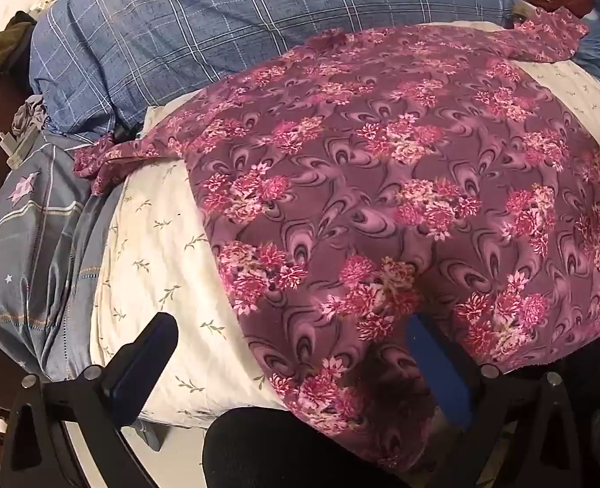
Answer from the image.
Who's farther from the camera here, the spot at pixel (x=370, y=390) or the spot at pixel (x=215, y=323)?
the spot at pixel (x=215, y=323)
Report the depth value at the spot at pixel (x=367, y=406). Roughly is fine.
0.13 metres
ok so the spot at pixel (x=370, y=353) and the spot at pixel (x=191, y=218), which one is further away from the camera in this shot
the spot at pixel (x=191, y=218)
